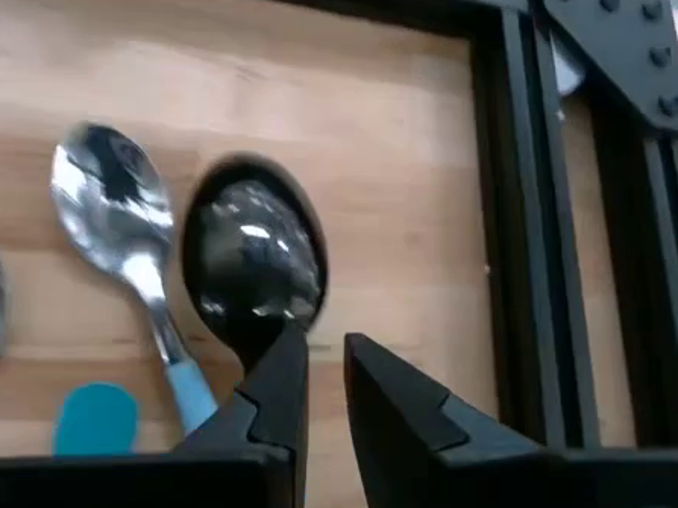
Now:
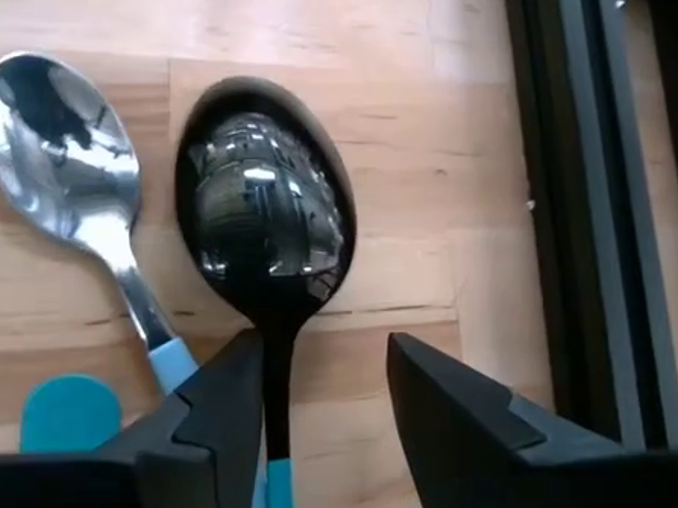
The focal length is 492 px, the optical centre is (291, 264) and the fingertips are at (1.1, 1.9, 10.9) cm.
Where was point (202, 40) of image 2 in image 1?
[230, 118]
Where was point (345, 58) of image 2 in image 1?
[342, 139]
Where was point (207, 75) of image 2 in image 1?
[229, 146]
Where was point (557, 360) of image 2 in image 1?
[504, 402]
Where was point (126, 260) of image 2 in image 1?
[157, 291]
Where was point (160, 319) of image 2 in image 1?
[177, 341]
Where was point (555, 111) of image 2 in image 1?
[509, 194]
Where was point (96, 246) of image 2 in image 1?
[134, 279]
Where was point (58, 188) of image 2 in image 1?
[109, 230]
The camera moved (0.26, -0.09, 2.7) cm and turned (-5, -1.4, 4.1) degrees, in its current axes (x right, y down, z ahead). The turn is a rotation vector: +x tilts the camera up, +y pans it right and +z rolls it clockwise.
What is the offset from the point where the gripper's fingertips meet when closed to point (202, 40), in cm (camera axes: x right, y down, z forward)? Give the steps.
Match in image 1: (230, 118)
Lens distortion: small
With the camera's turn undone = (230, 118) rotated by (5, 1.4, -4.1) degrees = (228, 75)
Shift in y = 75 − 40 = 35 px
Pixels from centre = 75 − 264 = -189 px
Depth = (focal length × move down − pixels from centre × move ahead) ÷ shift = (492 × (-0.09) − (-189) × 2.7) ÷ 35 = (-44.28 − (-510.3)) ÷ 35 = 466.02 ÷ 35 = 13.3 cm
Right of the camera = (x − centre x) × depth ÷ focal length = (202 − 291) × 13.3 ÷ 492 = -2.4 cm
Down from the camera = (y − centre y) × depth ÷ focal length = (40 − 264) × 13.3 ÷ 492 = -6.1 cm
Offset = (right, down, depth) − fingertips = (-2.4, -6.1, 13.3) − (1.1, 1.9, 10.9) = (-3.5, -8.0, 2.4) cm
If I closed now, would that point be between the fingertips? no
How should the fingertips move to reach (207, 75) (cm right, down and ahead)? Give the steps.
Match in image 1: (229, 146)
Lens distortion: small
With the camera's turn undone = (229, 146) rotated by (5, 1.4, -4.1) degrees = (230, 104)
Shift in y = 104 − 75 = 29 px
Pixels from centre = 104 − 264 = -160 px
Depth = (focal length × move down − pixels from centre × move ahead) ÷ shift = (492 × (-0.09) − (-160) × 2.7) ÷ 29 = (-44.28 − (-432)) ÷ 29 = 387.72 ÷ 29 = 13.4 cm
Right of the camera = (x − centre x) × depth ÷ focal length = (207 − 291) × 13.4 ÷ 492 = -2.3 cm
Down from the camera = (y − centre y) × depth ÷ focal length = (75 − 264) × 13.4 ÷ 492 = -5.1 cm
Offset = (right, down, depth) − fingertips = (-2.3, -5.1, 13.4) − (1.1, 1.9, 10.9) = (-3.4, -7.0, 2.5) cm
If I closed now, would that point be between the fingertips? no
